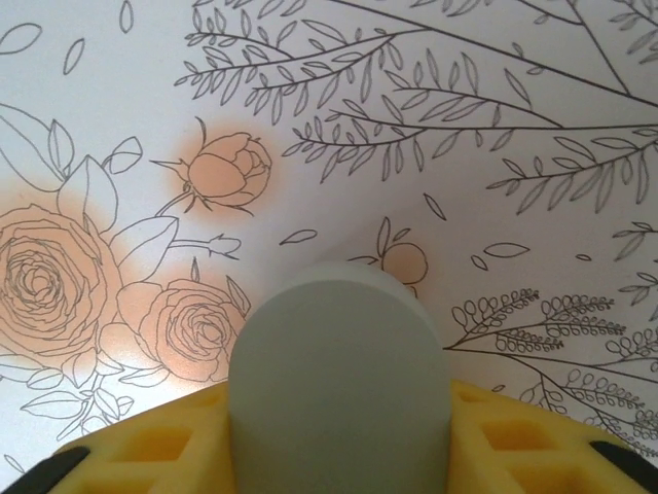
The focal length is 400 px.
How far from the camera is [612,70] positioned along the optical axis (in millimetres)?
79

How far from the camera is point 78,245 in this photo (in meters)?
0.097

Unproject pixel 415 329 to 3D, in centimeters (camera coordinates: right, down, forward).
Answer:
(1.4, 1.4, 6.8)

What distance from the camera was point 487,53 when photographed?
0.081 metres

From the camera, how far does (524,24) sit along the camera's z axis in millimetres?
79

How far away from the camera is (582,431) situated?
65 mm

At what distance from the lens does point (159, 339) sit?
0.100 metres

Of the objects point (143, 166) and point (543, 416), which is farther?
point (143, 166)

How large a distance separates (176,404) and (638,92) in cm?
11.1

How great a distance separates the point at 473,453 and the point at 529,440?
15 mm

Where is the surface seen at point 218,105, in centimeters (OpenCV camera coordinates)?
(-2.5, -3.1, 8.8)

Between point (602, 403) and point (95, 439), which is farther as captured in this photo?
point (602, 403)

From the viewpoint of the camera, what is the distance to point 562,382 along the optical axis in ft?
0.300

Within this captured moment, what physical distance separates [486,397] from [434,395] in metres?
0.018

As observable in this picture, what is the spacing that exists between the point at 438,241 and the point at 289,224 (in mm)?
33

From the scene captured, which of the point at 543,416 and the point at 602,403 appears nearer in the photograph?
the point at 543,416

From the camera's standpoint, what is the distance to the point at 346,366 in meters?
0.068

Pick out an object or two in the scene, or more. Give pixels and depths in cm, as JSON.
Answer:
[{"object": "pale mint case", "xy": [339, 382], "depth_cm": 6.9}]
